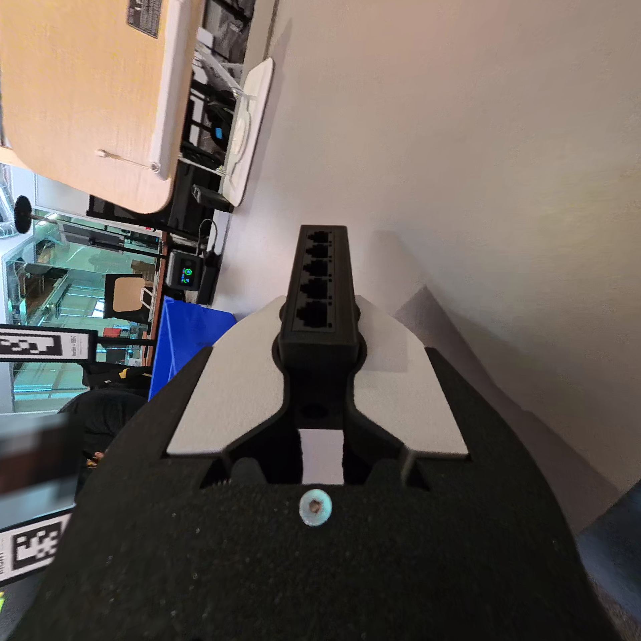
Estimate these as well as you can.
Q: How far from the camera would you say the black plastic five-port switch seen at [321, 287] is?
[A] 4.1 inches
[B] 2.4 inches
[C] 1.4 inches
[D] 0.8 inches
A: [A]
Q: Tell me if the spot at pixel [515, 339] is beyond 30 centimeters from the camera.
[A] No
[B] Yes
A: [A]
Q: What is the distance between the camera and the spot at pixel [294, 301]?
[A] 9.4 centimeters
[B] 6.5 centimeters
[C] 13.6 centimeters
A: [A]
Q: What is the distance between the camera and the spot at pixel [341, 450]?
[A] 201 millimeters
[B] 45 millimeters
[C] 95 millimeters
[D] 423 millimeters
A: [A]
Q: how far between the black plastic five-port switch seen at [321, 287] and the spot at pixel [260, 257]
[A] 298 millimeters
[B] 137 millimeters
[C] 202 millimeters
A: [A]
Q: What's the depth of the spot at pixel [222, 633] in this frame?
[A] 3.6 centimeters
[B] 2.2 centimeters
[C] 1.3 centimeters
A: [A]
